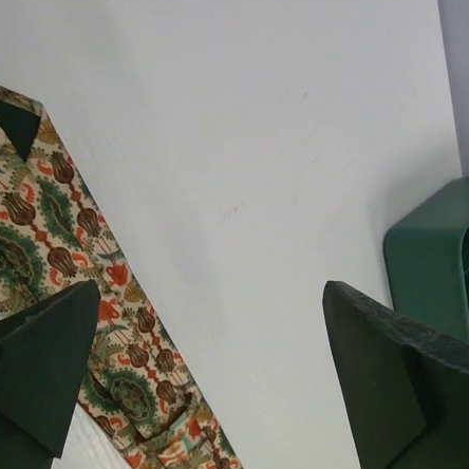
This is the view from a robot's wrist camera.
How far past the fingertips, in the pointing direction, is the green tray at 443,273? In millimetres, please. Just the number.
147
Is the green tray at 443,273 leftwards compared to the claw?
No
